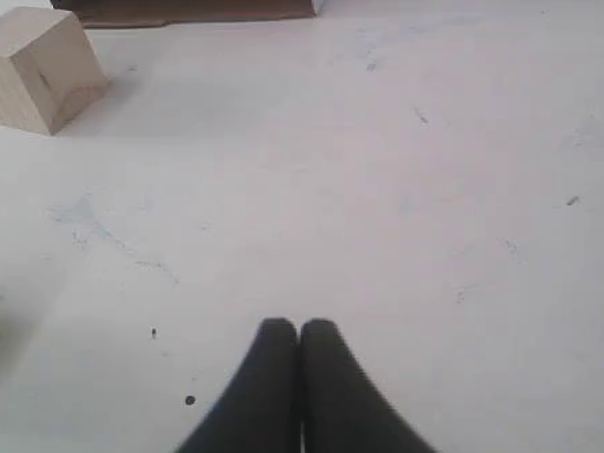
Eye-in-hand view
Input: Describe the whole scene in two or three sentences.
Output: Most of the view is a whitish surface with scattered scuffs and dark specks. A light wooden block sits near the top left corner, and part of a brown object is visible along the top edge. The dark, tapered fingers of a gripper reach in from the bottom, close together.
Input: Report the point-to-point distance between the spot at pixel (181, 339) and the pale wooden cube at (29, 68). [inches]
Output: Just about 9.1 inches.
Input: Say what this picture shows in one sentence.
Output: A pale, scuffed surface with a light wooden block at the upper left, a brown object along the top edge, and dark gripper fingers at the bottom.
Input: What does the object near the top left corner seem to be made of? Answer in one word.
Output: Wood
